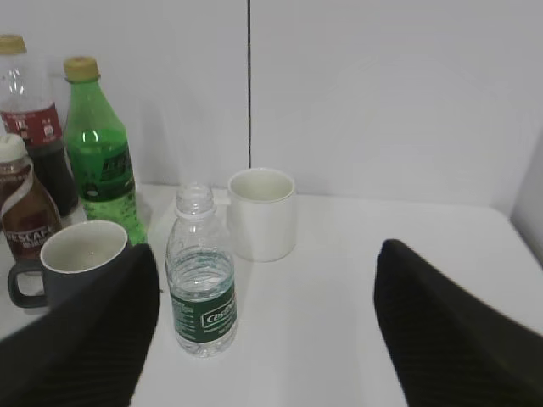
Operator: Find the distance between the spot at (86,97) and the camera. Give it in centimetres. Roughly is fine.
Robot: approx. 41 cm
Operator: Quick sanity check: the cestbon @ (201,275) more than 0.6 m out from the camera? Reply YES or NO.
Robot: NO
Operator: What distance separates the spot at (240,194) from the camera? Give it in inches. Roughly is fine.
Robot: approx. 20 in
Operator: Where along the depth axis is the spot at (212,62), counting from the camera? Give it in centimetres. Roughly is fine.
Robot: approx. 53 cm
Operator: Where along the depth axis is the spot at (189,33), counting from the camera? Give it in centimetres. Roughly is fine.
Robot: approx. 51 cm
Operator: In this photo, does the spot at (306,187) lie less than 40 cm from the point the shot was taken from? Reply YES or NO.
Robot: NO
